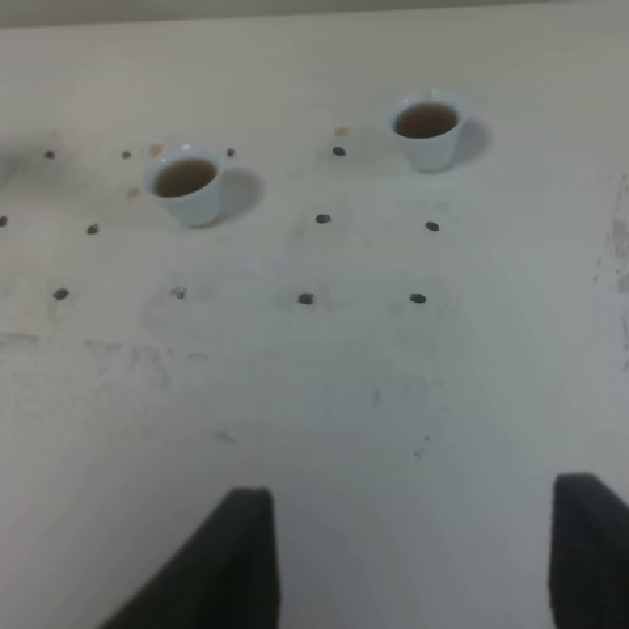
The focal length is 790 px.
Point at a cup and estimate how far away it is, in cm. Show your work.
Pixel: (426, 121)
Edges: (412, 165), (437, 89)
Apparent span = √((437 − 412)² + (165 − 89)²) = 80 px
Actual span ≈ 5.4 cm
Depth = focal length × actual span / apparent span = 790 × 5.4 / 80 = 53.3 cm
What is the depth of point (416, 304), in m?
0.48
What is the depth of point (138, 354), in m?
0.49
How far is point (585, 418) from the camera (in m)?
0.42
